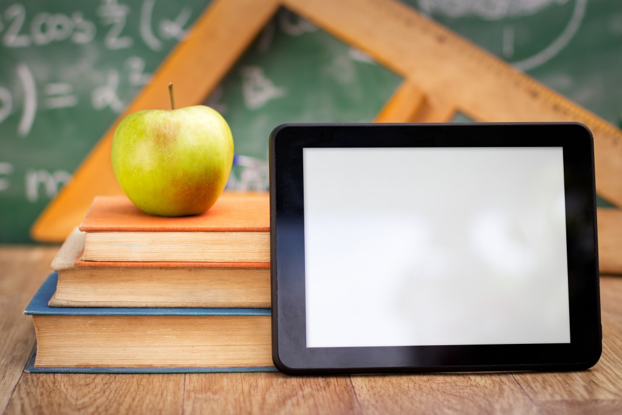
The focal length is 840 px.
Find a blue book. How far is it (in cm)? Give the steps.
Pixel: (147, 338)
Edges: (37, 334), (270, 343)
Span in the image = √((270 − 37)² + (343 − 334)²) = 233 px
True span ≈ 14.9 cm
Depth = focal length × true span ÷ span in the image = 840 × 14.9 ÷ 233 = 53.7 cm
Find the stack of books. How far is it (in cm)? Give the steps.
Pixel: (159, 292)
Edges: (32, 318), (269, 268)
Span in the image = √((269 − 32)² + (318 − 268)²) = 242 px
True span ≈ 15.5 cm
Depth = focal length × true span ÷ span in the image = 840 × 15.5 ÷ 242 = 53.8 cm
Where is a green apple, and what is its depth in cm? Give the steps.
Pixel: (174, 159)
Edges: (112, 166), (232, 152)
Span in the image = √((232 − 112)² + (166 − 152)²) = 121 px
True span ≈ 8.2 cm
Depth = focal length × true span ÷ span in the image = 840 × 8.2 ÷ 121 = 56.9 cm
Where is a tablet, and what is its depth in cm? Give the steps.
Pixel: (434, 248)
Edges: (272, 245), (595, 250)
Span in the image = √((595 − 272)² + (250 − 245)²) = 323 px
True span ≈ 20.5 cm
Depth = focal length × true span ÷ span in the image = 840 × 20.5 ÷ 323 = 53.3 cm
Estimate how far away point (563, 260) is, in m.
0.538
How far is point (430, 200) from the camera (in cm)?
53.7
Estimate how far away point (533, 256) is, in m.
0.538
